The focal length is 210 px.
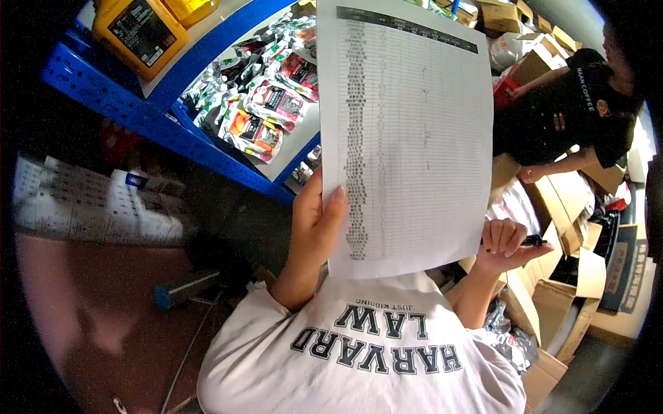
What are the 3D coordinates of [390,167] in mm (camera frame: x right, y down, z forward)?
(51, -42, 202)

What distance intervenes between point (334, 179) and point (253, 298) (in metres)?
0.22

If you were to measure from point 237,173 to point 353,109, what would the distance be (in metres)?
0.44

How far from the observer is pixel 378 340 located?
216mm

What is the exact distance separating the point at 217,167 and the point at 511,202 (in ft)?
3.72

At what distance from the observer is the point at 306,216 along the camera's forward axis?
19.9 cm

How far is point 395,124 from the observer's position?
0.626 ft

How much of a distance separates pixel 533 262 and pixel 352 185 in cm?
108.5

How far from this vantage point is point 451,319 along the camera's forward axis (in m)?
0.26

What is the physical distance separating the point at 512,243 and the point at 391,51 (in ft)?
0.84

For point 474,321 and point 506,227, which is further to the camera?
point 474,321

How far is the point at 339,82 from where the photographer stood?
0.15 meters

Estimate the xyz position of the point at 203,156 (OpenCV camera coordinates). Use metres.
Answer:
(-0.306, -0.121, 0.401)

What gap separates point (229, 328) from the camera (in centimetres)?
22.3

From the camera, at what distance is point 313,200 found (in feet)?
0.65

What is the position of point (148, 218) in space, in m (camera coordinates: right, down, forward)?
(-1.202, 0.055, 0.947)

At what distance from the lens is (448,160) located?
7.93 inches

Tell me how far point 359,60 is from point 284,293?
0.29 meters

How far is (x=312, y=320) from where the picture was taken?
246 millimetres
